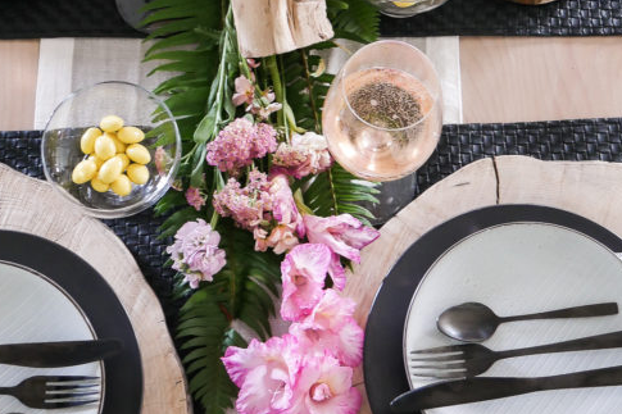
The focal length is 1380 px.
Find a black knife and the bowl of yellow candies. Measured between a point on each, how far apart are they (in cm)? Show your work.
Black knife: pixel (531, 385), depth ≈ 111.2 cm
Bowl of yellow candies: pixel (112, 148), depth ≈ 116.7 cm
Offset across the image ≈ 39.2 cm
Depth offset = 116.7 - 111.2 = 5.5 cm
Total distance = sqrt(offset across the image^2 + depth offset^2) = sqrt(39.2^2 + 5.5^2) = 39.6 cm
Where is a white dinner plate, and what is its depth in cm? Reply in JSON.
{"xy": [530, 289], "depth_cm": 115.7}
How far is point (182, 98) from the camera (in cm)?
122.8
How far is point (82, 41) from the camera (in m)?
1.294
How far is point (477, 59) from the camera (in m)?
1.301
